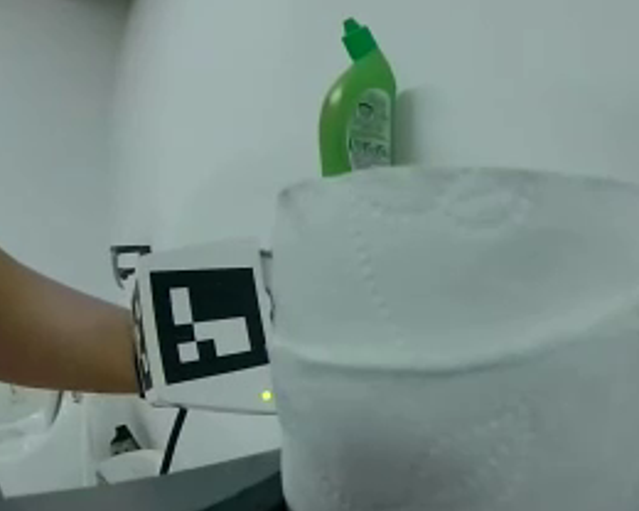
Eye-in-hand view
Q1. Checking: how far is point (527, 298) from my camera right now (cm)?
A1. 5.6 cm

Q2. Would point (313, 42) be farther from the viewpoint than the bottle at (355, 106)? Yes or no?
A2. yes

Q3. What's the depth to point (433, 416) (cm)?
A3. 6.0 cm

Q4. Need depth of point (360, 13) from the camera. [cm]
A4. 46.6 cm

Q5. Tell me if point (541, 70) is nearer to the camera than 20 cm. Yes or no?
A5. no

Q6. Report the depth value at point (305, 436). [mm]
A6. 75 mm

